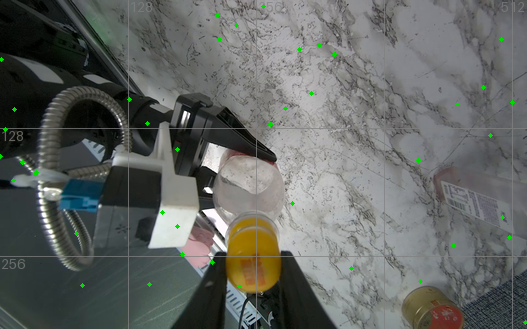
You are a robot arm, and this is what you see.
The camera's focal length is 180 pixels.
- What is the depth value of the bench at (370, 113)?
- 32.0 centimeters.
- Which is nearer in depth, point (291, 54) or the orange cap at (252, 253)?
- The orange cap at (252, 253).
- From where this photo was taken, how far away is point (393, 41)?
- 29.8 centimeters.
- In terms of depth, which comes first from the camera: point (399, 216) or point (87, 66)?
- Point (87, 66).
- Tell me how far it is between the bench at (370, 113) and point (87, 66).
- 46.5 centimeters.
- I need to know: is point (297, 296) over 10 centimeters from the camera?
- No.
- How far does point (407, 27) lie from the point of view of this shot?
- 29.5 centimeters.
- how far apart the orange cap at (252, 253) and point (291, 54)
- 29.6 centimeters.
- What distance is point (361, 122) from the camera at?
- 32.3 centimeters.
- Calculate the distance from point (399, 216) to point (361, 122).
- 19.8 centimeters.
